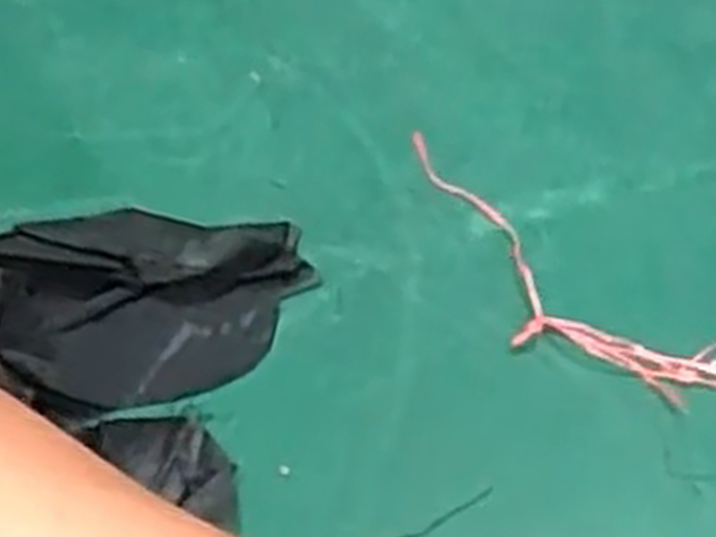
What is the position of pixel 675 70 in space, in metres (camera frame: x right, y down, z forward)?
(0.297, -0.185, 1.264)

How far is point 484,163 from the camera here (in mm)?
1170

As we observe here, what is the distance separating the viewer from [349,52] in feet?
4.052

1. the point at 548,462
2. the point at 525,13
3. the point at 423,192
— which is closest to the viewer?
the point at 548,462

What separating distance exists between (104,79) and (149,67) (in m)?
0.043

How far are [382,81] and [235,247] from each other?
0.772 feet

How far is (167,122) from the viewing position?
120.7 centimetres

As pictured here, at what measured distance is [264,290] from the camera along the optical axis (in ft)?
3.549

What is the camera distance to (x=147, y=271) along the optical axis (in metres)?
1.040

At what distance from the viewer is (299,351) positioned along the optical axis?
107.1 cm

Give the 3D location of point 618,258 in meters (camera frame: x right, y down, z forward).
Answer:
(0.215, -0.008, 1.121)

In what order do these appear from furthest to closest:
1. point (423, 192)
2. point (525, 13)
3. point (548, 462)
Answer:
point (525, 13) > point (423, 192) > point (548, 462)

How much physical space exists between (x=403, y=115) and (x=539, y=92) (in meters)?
0.136

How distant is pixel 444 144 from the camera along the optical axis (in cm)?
117.7

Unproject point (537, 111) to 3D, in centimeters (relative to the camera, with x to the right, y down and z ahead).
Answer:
(16.2, -14.1, 122.0)

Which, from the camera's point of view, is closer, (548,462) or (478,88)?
(548,462)

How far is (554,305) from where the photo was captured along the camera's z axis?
3.568 ft

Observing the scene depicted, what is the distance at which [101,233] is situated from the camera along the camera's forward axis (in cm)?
106.1

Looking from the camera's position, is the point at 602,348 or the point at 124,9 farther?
the point at 124,9

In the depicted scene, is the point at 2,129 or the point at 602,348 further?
the point at 2,129

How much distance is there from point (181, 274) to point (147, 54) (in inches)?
11.42

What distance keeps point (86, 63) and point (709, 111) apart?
22.61 inches

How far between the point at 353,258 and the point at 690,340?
0.901ft
